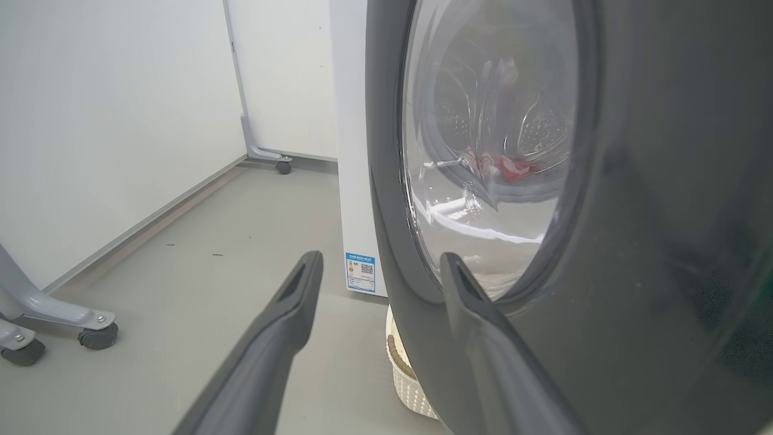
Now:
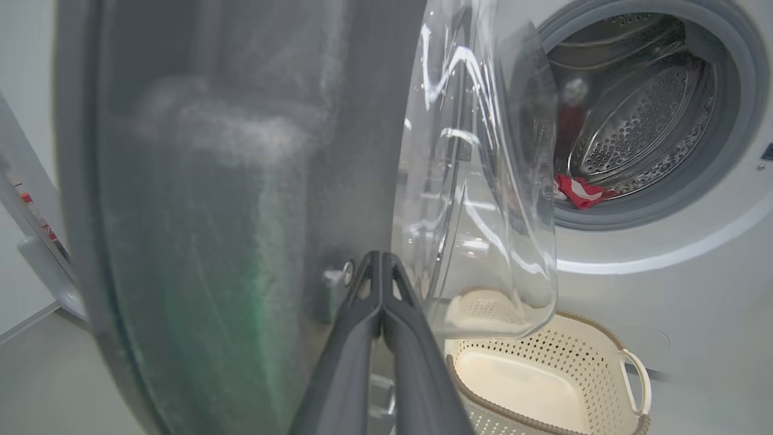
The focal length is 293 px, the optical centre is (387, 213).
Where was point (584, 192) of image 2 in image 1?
[514, 167]
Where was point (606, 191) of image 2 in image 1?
[534, 166]
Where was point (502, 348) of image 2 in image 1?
hidden
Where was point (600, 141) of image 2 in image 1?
[530, 122]
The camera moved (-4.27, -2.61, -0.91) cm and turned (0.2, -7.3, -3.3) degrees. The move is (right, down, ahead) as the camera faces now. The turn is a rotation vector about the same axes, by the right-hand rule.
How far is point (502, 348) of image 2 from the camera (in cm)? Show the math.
Same point in image 1: hidden, so can't triangulate
Depth ≈ 55.4 cm
